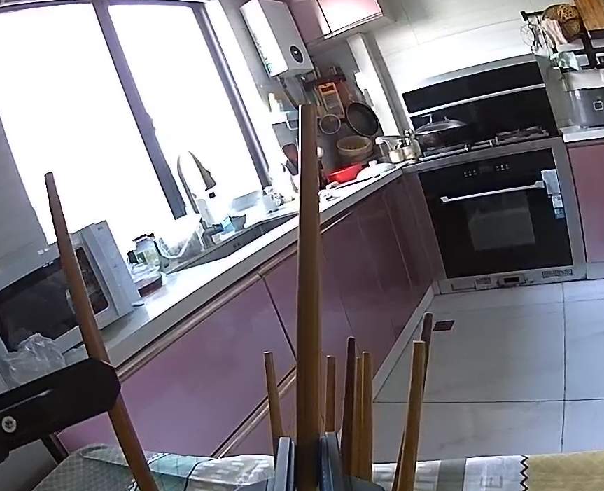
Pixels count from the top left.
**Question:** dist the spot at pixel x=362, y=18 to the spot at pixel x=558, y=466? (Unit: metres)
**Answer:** 2.69 metres

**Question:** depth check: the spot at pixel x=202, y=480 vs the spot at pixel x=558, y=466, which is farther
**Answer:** the spot at pixel x=202, y=480

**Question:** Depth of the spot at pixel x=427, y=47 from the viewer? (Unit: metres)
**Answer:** 2.52 metres

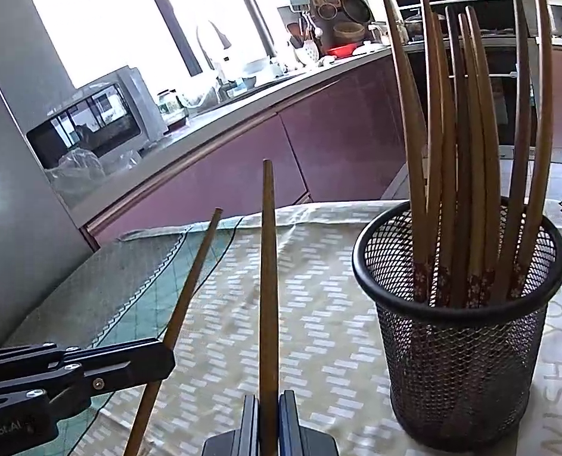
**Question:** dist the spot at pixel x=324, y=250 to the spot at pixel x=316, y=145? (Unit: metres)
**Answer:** 1.09 metres

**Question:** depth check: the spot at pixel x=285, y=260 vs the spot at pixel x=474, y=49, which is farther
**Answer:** the spot at pixel x=285, y=260

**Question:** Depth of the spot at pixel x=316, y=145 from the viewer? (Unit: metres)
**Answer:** 1.37 metres

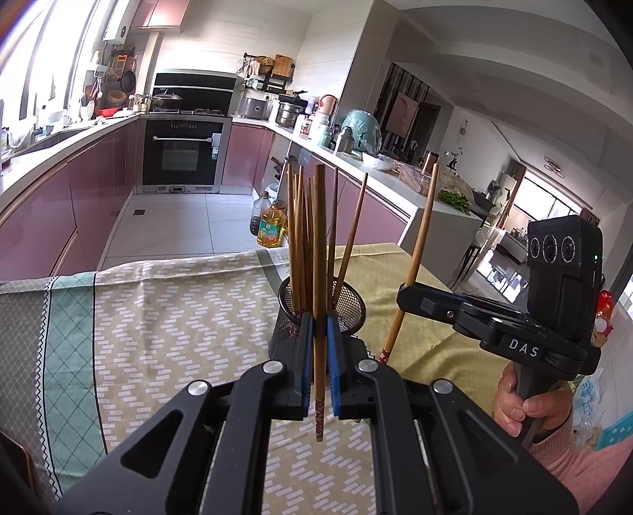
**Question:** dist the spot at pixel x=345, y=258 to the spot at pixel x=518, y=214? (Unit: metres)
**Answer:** 6.78 metres

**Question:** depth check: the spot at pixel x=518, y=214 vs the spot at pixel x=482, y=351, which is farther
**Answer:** the spot at pixel x=518, y=214

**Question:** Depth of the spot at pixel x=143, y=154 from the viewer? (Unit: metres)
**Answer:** 1.68 metres

